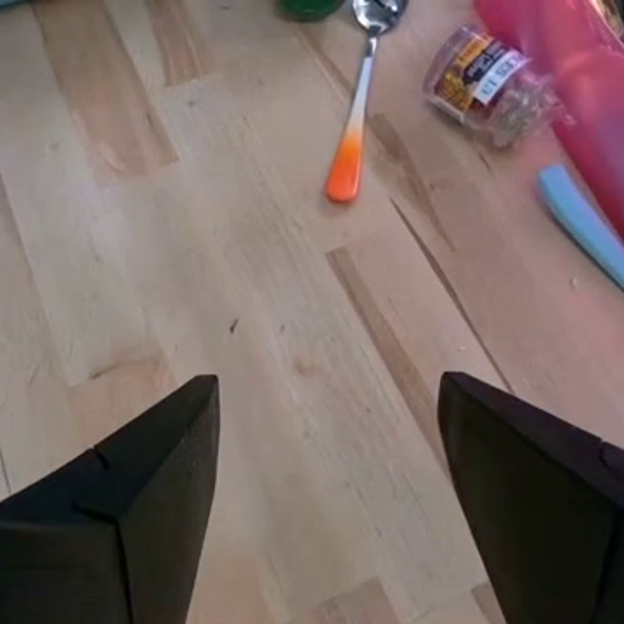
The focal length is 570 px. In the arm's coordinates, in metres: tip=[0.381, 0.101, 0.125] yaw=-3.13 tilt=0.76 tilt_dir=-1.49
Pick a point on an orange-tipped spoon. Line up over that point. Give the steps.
Orange-tipped spoon: at (359, 108)
Spot straight below the gripper: (336, 480)
Gap right in the image ≈ 0.018 m
Gap up in the image ≈ 0.192 m
Image right, in the arm's axes = (cos(yaw), sin(yaw)) = (cos(-3.13), sin(-3.13)) = (-1.000, -0.012)
Image up, in the arm's axes = (-sin(yaw), cos(yaw)) = (0.012, -1.000)
Move = gap right × image right + gap up × image up = 0.018 × (-1.000, -0.012) + 0.192 × (0.012, -1.000) = (-0.016, -0.192) m
Goal = tip + move = (0.381, 0.101) + (-0.016, -0.192) = (0.365, -0.091) m
Distance to move = √((-0.016)² + (-0.192)²) = 0.193 m
Already lined up (within 0.02 m)? 0.193 ≥ 0.02, so no
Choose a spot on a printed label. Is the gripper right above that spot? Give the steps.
Printed label: at (486, 78)
Spot straight below the gripper: (336, 480)
Gap right in the image ≈ 0.077 m
Gap up in the image ≈ 0.180 m
Image right, in the arm's axes = (cos(yaw), sin(yaw)) = (cos(-3.13), sin(-3.13)) = (-1.000, -0.012)
Image up, in the arm's axes = (-sin(yaw), cos(yaw)) = (0.012, -1.000)
Move = gap right × image right + gap up × image up = 0.077 × (-1.000, -0.012) + 0.180 × (0.012, -1.000) = (-0.075, -0.181) m
Goal = tip + move = (0.381, 0.101) + (-0.075, -0.181) = (0.306, -0.080) m
Distance to move = √((-0.075)² + (-0.181)²) = 0.196 m
Lined up (within 0.02 m)? 0.196 ≥ 0.02, so no
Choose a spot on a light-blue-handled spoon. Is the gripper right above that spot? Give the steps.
Light-blue-handled spoon: at (612, 257)
Spot straight below the gripper: (336, 480)
Gap right in the image ≈ 0.132 m
Gap up in the image ≈ 0.099 m
Image right, in the arm's axes = (cos(yaw), sin(yaw)) = (cos(-3.13), sin(-3.13)) = (-1.000, -0.012)
Image up, in the arm's axes = (-sin(yaw), cos(yaw)) = (0.012, -1.000)
Move = gap right × image right + gap up × image up = 0.132 × (-1.000, -0.012) + 0.099 × (0.012, -1.000) = (-0.131, -0.101) m
Goal = tip + move = (0.381, 0.101) + (-0.131, -0.101) = (0.250, 0.000) m
Distance to move = √((-0.131)² + (-0.101)²) = 0.165 m
Lined up (within 0.02 m)? 0.165 ≥ 0.02, so no
